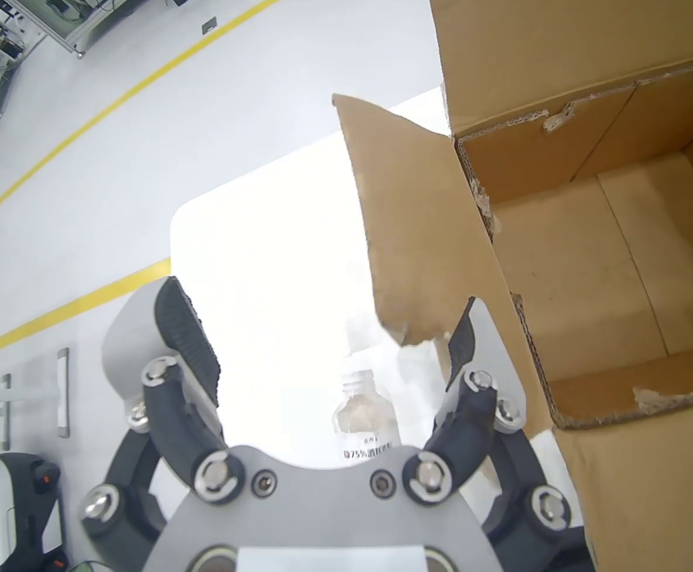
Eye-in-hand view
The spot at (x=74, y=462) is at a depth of 46.9 inches.
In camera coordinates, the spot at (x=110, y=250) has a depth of 56.0 inches.
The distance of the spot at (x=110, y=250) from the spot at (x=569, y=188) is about 75.4 inches.
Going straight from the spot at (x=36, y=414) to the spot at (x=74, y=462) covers 17.7 inches.
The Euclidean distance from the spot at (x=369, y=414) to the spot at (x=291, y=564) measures 11.7 inches.
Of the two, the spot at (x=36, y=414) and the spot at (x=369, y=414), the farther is the spot at (x=36, y=414).
